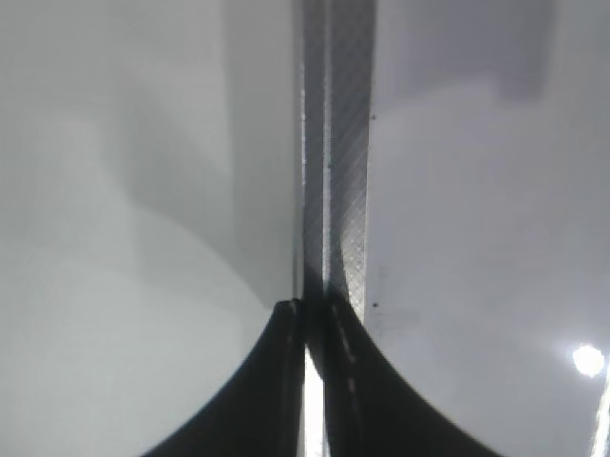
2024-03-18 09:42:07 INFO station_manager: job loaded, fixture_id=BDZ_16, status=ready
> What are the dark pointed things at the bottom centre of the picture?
The gripper's fingers
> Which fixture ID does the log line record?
The fixture ID is BDZ_16.
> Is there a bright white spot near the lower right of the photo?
Yes, there is
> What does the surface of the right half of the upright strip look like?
It has a fine, speckled texture.
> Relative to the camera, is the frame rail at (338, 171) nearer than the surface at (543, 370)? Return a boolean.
true
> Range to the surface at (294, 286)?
12.2 cm
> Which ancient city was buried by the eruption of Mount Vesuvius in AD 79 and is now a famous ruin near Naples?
The city was Pompeii.
